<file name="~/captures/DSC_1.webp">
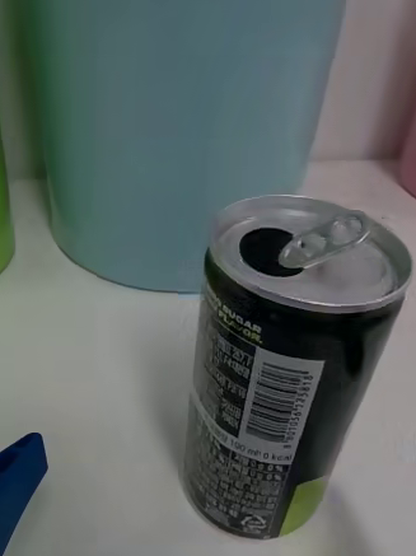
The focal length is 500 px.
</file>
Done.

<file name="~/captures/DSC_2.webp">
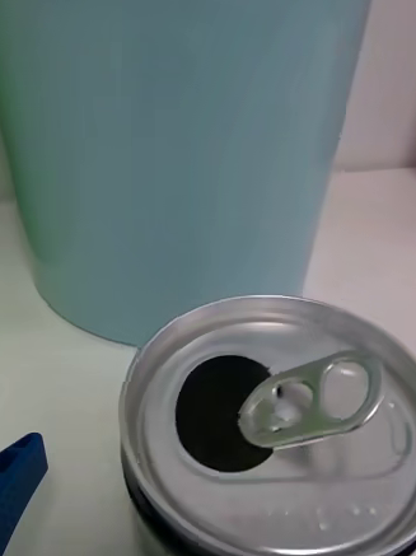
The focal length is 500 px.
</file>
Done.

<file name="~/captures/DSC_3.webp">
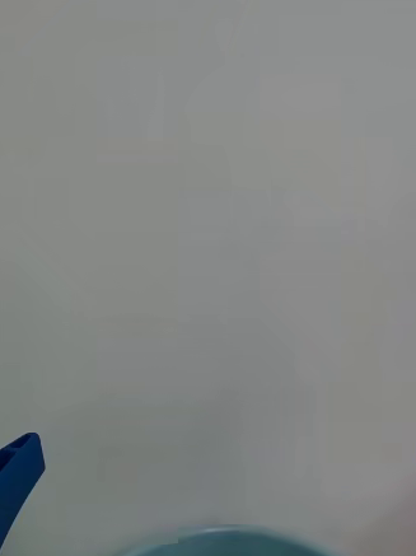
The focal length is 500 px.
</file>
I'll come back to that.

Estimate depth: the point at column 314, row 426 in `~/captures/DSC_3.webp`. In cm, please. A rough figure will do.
28cm
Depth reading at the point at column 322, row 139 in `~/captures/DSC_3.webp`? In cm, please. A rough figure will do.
25cm
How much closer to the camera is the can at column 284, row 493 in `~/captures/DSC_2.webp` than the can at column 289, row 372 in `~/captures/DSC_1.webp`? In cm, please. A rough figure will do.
5cm
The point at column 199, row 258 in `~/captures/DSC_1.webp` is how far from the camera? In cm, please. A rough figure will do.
26cm
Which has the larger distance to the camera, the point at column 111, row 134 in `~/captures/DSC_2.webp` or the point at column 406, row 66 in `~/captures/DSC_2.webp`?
the point at column 406, row 66 in `~/captures/DSC_2.webp`
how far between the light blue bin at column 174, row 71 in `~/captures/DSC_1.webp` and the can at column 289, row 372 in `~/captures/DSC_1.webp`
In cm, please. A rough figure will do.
14cm
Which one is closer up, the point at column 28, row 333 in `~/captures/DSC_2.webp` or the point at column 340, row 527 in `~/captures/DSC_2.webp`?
the point at column 340, row 527 in `~/captures/DSC_2.webp`
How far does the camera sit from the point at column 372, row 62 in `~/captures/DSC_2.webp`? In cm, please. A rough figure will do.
34cm
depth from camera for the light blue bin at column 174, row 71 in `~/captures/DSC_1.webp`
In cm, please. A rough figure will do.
21cm
